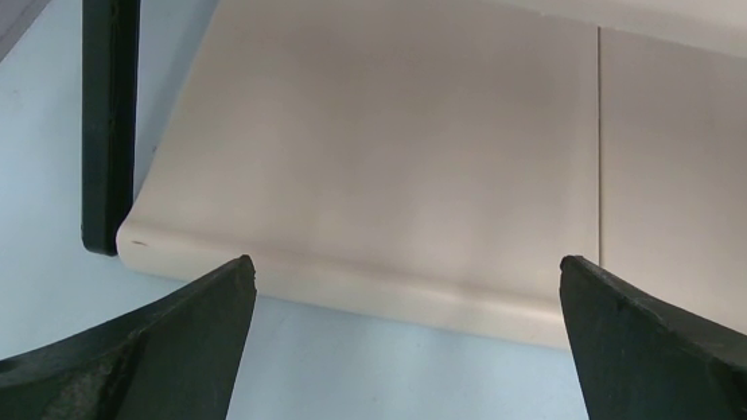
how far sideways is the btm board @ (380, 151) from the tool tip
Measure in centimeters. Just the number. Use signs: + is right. -1.1
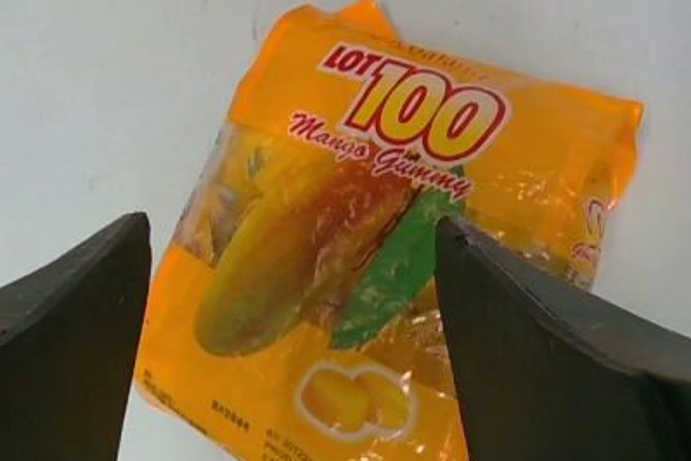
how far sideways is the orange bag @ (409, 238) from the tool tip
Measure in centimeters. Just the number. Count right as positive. +3.5
